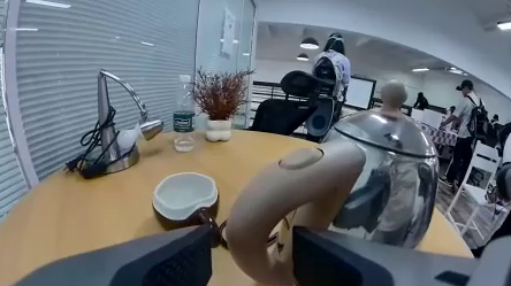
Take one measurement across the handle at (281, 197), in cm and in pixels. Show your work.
Real size ≈ 5.1 cm
Endpoints: (254, 180), (328, 226)
Size in pixels = sqrt((328 - 254)^2 + (226 - 180)^2) = 87 px
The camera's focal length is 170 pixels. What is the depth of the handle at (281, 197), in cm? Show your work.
Distance from the camera = focal length * real size / size in pixels = 170 * 5.1 / 87 = 10.0 cm
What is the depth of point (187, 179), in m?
0.27
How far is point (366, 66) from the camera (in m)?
3.26
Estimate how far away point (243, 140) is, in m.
0.67
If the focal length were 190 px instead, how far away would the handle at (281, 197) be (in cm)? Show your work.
Distance from the camera = focal length * real size / size in pixels = 190 * 5.1 / 87 = 11.1 cm
